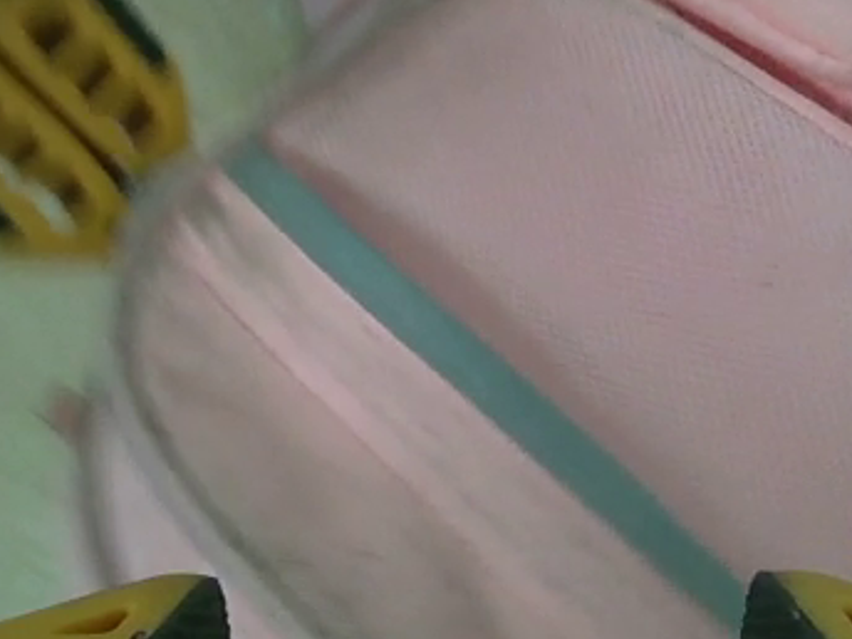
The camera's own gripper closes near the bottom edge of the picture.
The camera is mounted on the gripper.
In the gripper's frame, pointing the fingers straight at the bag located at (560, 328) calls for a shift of 1.5 cm right and 3.2 cm down.
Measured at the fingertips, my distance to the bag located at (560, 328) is 11.6 cm.
